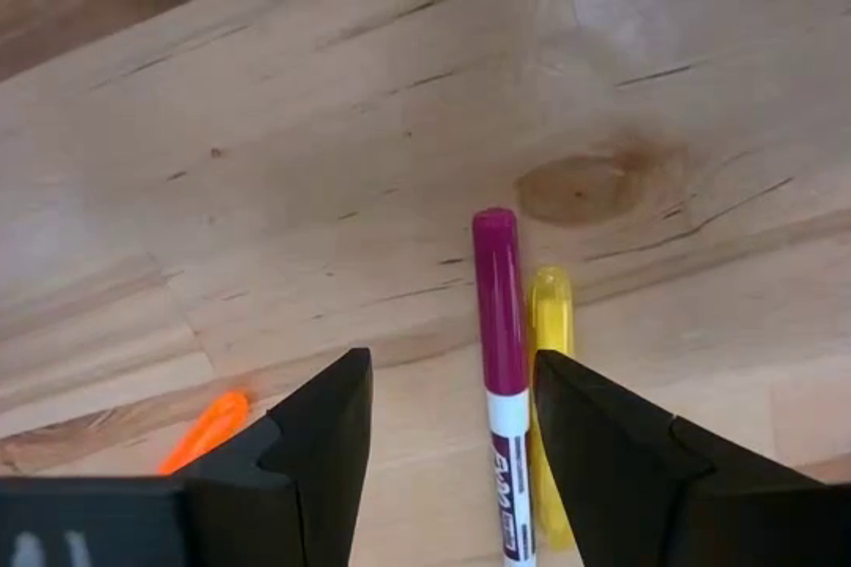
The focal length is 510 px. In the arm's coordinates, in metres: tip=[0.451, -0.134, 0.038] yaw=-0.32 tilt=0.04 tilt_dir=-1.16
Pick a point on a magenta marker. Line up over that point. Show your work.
Magenta marker: pixel (497, 257)
Spot straight below the gripper: (451, 325)
Gap right in the image ≈ 0.010 m
Gap up in the image ≈ 0.021 m
Image right, in the arm's axes = (cos(yaw), sin(yaw)) = (cos(-0.32), sin(-0.32)) = (0.949, -0.315)
Image up, in the arm's axes = (-sin(yaw), cos(yaw)) = (0.315, 0.949)
Move = gap right × image right + gap up × image up = 0.010 × (0.949, -0.315) + 0.021 × (0.315, 0.949) = (0.016, 0.017) m
Target = tip + move = (0.451, -0.134) + (0.016, 0.017) = (0.467, -0.117) m
Distance to move = √(0.016² + 0.017²) = 0.023 m
Lined up already (within 0.02 m)? 0.023 ≥ 0.02, so no
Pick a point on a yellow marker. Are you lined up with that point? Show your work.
Yellow marker: pixel (549, 301)
Spot straight below the gripper: (451, 325)
Gap right in the image ≈ 0.023 m
Gap up in the image ≈ 0.009 m
Image right, in the arm's axes = (cos(yaw), sin(yaw)) = (cos(-0.32), sin(-0.32)) = (0.949, -0.315)
Image up, in the arm's axes = (-sin(yaw), cos(yaw)) = (0.315, 0.949)
Move = gap right × image right + gap up × image up = 0.023 × (0.949, -0.315) + 0.009 × (0.315, 0.949) = (0.025, 0.001) m
Target = tip + move = (0.451, -0.134) + (0.025, 0.001) = (0.476, -0.133) m
Distance to move = √(0.025² + 0.001²) = 0.025 m
Lined up (within 0.02 m)? 0.025 ≥ 0.02, so no
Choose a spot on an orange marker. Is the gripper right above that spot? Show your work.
Orange marker: pixel (219, 422)
Spot straight below the gripper: (451, 325)
Gap right in the image ≈ -0.066 m
Gap up in the image ≈ -0.031 m
Image right, in the arm's axes = (cos(yaw), sin(yaw)) = (cos(-0.32), sin(-0.32)) = (0.949, -0.315)
Image up, in the arm's axes = (-sin(yaw), cos(yaw)) = (0.315, 0.949)
Move = gap right × image right + gap up × image up = -0.066 × (0.949, -0.315) + (-0.031) × (0.315, 0.949) = (-0.072, -0.009) m
Target = tip + move = (0.451, -0.134) + (-0.072, -0.009) = (0.379, -0.143) m
Distance to move = √((-0.072)² + (-0.009)²) = 0.073 m
Lined up (within 0.02 m)? 0.073 ≥ 0.02, so no
